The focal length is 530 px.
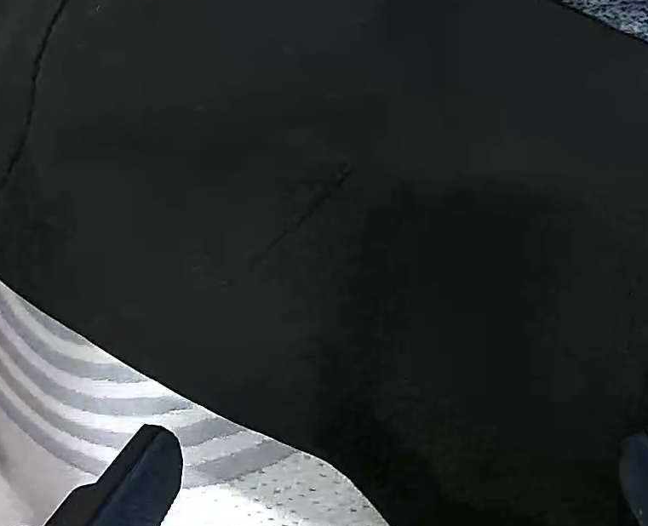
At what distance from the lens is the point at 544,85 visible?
149mm

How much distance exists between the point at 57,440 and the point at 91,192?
11.6 centimetres

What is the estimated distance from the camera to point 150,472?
96mm

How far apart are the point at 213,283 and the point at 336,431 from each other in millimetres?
62

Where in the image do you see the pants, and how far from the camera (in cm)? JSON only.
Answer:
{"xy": [412, 212], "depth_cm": 15.7}

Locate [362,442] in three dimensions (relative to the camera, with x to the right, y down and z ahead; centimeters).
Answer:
(1.1, 5.6, 15.7)

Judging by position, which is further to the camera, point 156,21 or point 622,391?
point 156,21

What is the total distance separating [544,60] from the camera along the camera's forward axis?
0.490 ft

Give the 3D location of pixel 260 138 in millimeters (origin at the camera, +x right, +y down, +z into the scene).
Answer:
(-22, -41, 171)

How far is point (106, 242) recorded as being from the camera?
0.18m

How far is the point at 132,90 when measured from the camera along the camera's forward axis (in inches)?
7.31

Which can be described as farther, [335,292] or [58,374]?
[58,374]

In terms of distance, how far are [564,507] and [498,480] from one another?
0.077 feet

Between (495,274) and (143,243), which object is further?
(143,243)

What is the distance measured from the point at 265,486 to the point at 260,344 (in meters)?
0.06

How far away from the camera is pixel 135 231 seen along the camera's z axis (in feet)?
0.59

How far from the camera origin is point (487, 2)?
0.15m

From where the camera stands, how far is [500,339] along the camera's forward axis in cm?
14.7
